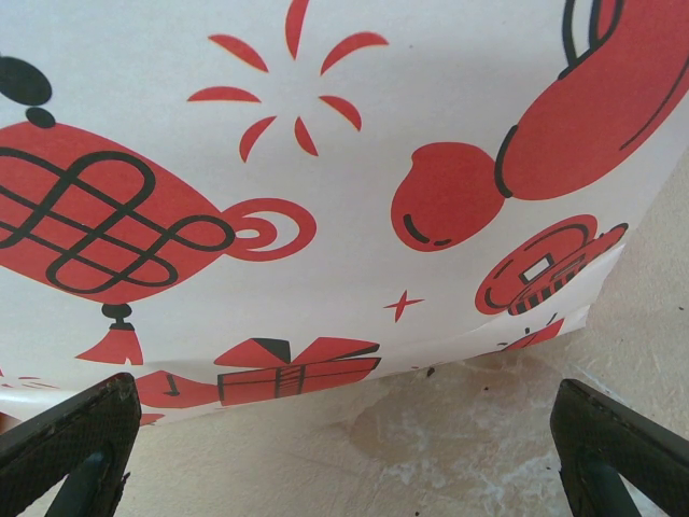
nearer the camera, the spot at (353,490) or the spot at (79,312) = the spot at (79,312)
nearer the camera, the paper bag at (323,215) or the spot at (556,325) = the paper bag at (323,215)
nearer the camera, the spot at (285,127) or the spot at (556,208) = the spot at (285,127)
